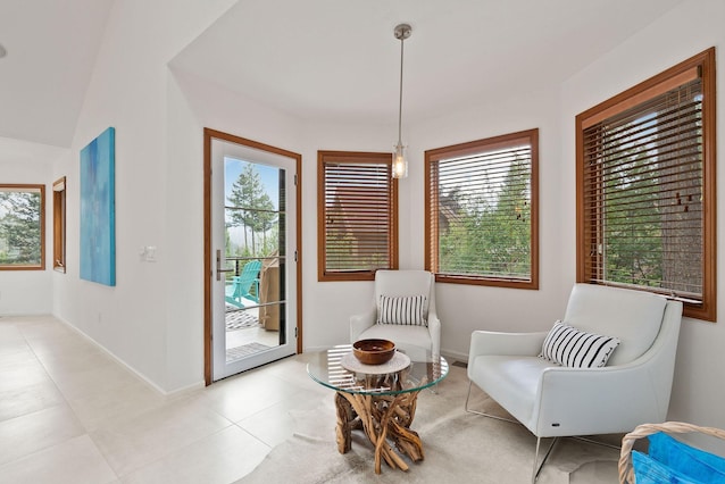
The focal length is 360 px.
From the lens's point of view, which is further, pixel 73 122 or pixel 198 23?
pixel 73 122

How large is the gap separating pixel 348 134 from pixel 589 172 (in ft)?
7.24

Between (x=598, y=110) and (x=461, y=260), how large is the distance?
5.34 feet

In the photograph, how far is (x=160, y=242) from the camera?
2.66m

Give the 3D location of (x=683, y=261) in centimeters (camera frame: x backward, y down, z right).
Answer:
(-201, 11, 180)

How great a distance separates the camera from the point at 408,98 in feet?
10.4

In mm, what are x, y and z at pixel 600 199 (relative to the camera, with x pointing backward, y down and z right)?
(-2581, -307, 1713)

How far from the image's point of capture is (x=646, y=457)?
1.23 m

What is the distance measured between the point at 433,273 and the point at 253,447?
2268mm

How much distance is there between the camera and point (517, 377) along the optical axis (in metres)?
1.97

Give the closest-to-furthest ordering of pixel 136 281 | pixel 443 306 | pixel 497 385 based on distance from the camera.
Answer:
pixel 497 385
pixel 136 281
pixel 443 306

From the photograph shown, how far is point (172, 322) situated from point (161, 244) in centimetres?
58

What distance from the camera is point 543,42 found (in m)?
2.32

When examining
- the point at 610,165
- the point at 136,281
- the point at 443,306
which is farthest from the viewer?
the point at 443,306

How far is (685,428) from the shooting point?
1.21 m

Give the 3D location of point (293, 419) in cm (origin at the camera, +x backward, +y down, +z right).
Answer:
(-227, 113, -44)

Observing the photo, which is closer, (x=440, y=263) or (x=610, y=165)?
(x=610, y=165)

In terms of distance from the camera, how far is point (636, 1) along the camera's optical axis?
194 cm

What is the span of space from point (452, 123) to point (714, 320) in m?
2.48

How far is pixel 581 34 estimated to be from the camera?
88.1 inches

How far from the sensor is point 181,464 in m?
1.86

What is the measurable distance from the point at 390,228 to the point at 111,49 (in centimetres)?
321

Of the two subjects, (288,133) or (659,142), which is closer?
(659,142)
